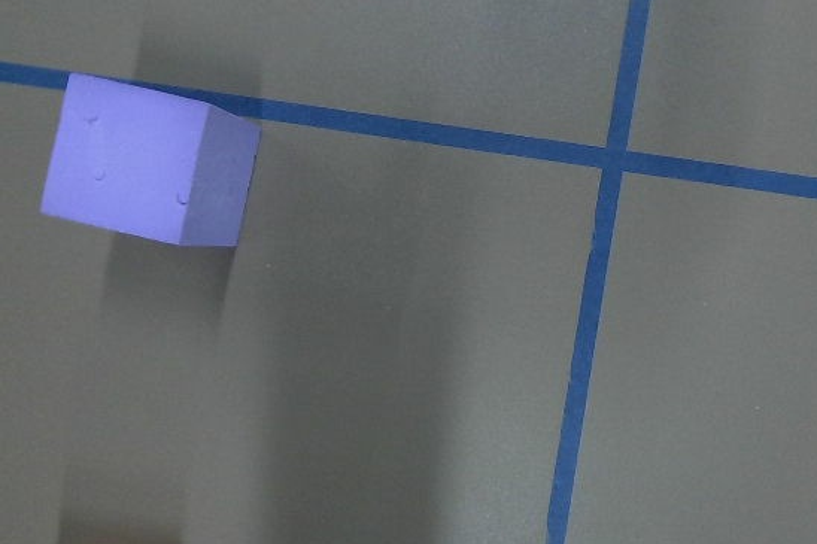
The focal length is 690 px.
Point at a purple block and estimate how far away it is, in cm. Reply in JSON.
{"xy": [151, 164], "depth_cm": 28.3}
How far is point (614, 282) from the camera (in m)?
0.335
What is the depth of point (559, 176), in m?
0.336
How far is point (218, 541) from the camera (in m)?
0.343
